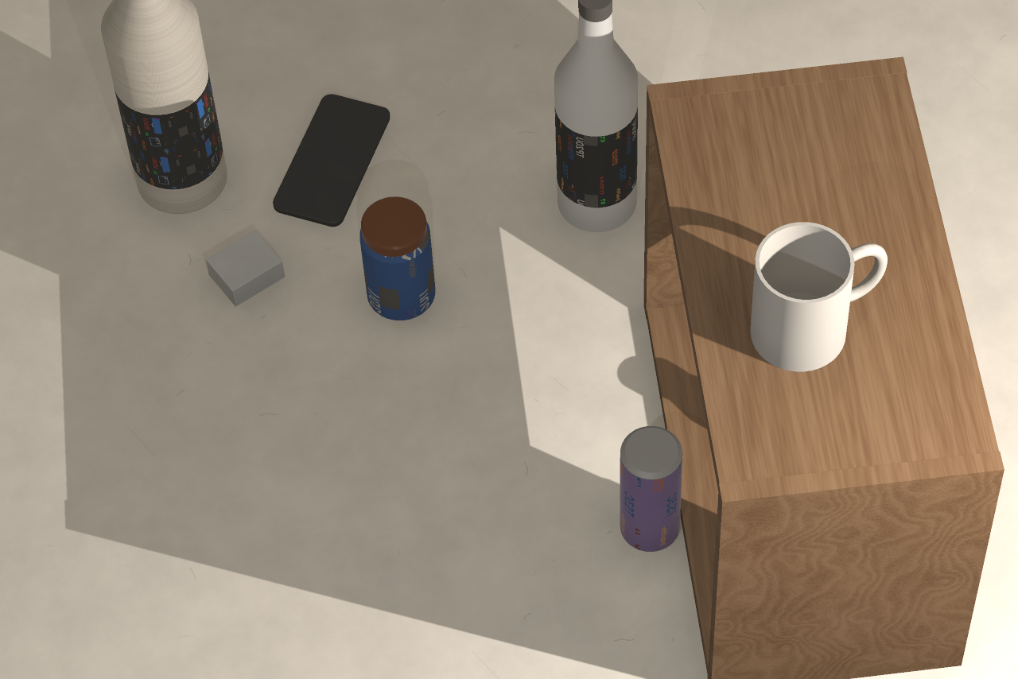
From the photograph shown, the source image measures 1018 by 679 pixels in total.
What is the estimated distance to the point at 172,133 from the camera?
8.782 ft

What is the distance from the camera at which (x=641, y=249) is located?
2.742m

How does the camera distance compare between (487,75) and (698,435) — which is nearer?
(698,435)

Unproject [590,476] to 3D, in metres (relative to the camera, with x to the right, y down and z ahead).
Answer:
(0.073, 0.123, 2.607)

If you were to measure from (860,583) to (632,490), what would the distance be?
0.234 metres

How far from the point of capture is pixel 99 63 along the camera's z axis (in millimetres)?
2886

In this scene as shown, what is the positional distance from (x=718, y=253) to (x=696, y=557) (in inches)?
13.00

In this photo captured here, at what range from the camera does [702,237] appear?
2345 millimetres

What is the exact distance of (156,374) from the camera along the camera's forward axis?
2.681 m

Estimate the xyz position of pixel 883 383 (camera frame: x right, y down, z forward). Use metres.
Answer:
(0.292, 0.034, 2.263)

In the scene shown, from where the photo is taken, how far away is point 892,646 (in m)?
2.447

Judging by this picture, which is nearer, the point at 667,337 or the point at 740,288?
the point at 740,288

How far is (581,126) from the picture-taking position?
103.16 inches

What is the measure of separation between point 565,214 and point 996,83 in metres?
0.451

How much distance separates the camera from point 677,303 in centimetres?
268.2

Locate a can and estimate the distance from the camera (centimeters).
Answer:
(650, 488), 246.5 centimeters

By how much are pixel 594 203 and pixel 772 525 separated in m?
0.556

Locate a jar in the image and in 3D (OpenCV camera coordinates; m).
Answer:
(397, 258), at (-0.101, -0.073, 2.620)

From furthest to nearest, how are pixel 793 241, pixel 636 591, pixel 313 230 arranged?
pixel 313 230
pixel 636 591
pixel 793 241
